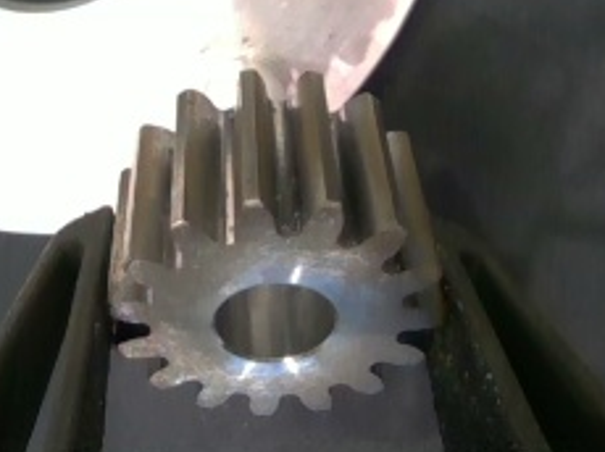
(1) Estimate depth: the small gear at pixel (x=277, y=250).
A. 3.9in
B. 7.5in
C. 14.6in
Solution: A
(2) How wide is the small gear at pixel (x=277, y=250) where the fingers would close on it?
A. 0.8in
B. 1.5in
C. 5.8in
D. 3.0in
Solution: B
